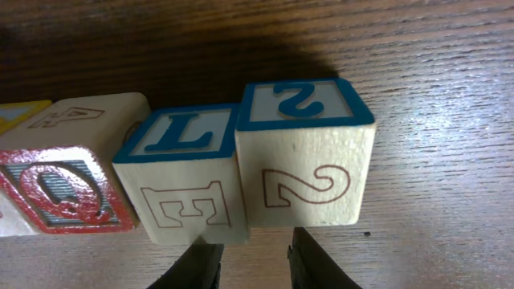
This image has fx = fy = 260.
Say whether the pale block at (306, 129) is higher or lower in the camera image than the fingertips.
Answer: The pale block at (306, 129) is higher in the camera image.
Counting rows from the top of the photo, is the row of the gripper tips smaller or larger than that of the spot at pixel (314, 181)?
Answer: The row number is larger for the gripper tips.
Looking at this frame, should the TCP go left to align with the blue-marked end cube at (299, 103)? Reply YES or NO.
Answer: NO.
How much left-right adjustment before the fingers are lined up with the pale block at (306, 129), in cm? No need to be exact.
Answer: Looks like 1cm right.
